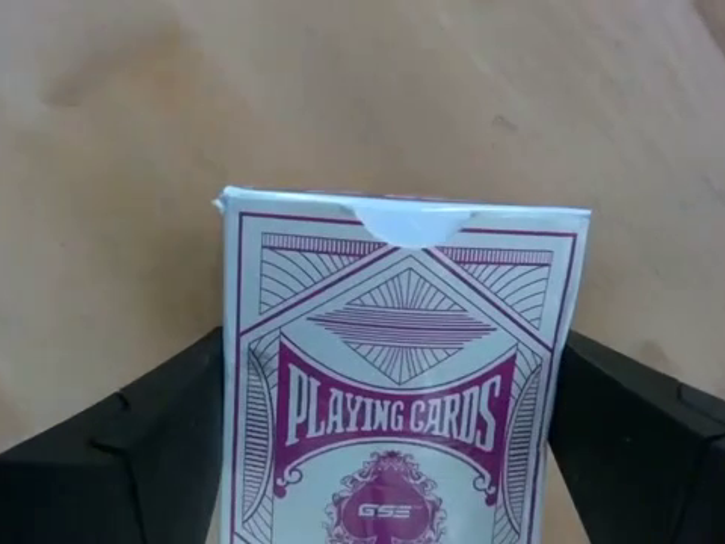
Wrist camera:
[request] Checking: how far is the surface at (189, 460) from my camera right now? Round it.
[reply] The range from the camera to the surface at (189, 460) is 8 centimeters.
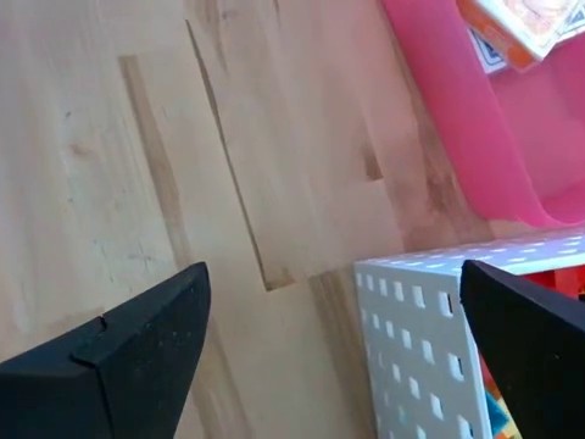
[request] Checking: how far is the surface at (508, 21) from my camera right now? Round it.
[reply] The range from the camera to the surface at (508, 21) is 21 centimeters.
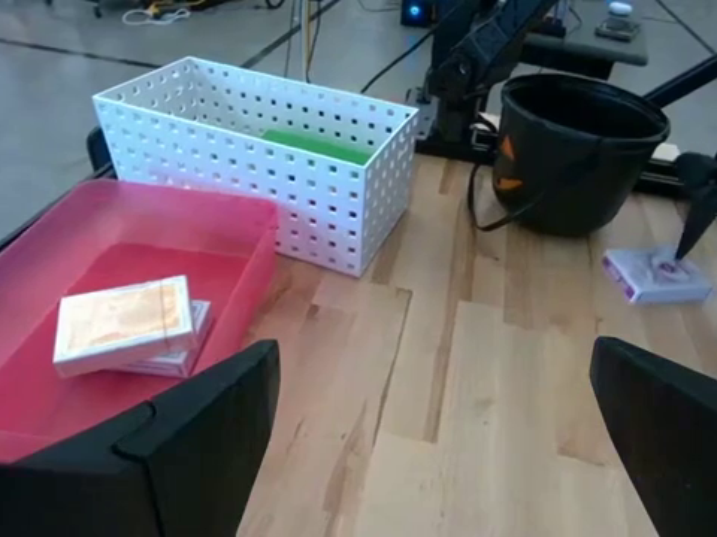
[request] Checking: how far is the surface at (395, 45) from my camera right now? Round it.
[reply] The range from the camera to the surface at (395, 45) is 357 centimeters.
